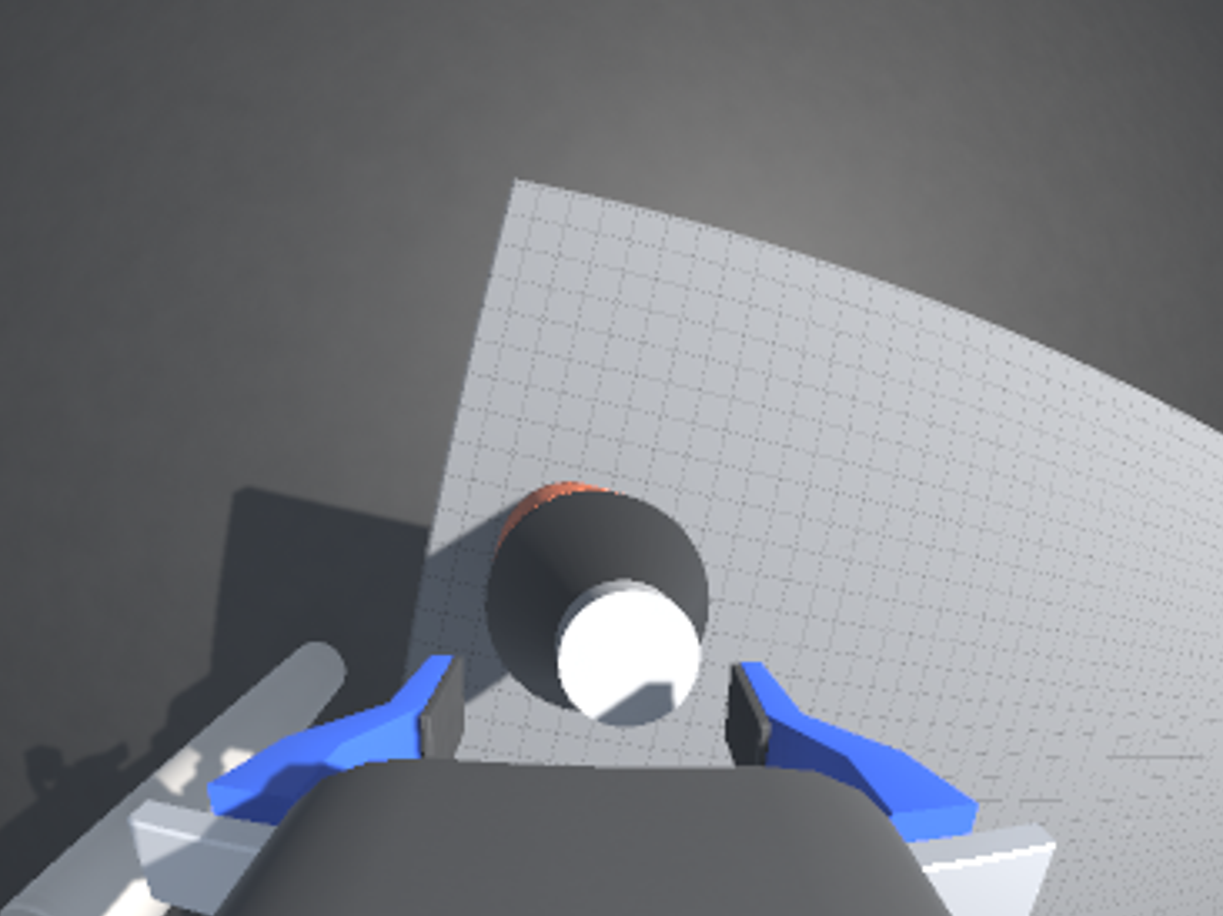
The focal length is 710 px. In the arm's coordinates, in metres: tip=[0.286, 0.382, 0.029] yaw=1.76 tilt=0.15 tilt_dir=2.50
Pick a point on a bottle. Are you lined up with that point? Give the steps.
Bottle: pixel (613, 630)
Going straight down, the gripper lands at: (588, 677)
Offset right in the image ~ 0.004 m
Offset up in the image ~ 0.010 m
Image right, in the arm's axes = (cos(yaw), sin(yaw)) = (cos(1.76), sin(1.76)) = (-0.188, 0.982)
Image up, in the arm's axes = (-sin(yaw), cos(yaw)) = (-0.982, -0.188)
Move = offset right * image right + offset up * image up = 0.004 * (-0.188, 0.982) + 0.010 * (-0.982, -0.188) = (-0.011, 0.002) m
Goal = tip + move = (0.286, 0.382) + (-0.011, 0.002) = (0.275, 0.384) m
Distance to move = sqrt((-0.011)**2 + 0.002**2) = 0.011 m
Lined up (within 0.02 m)? 0.011 < 0.02, so yes
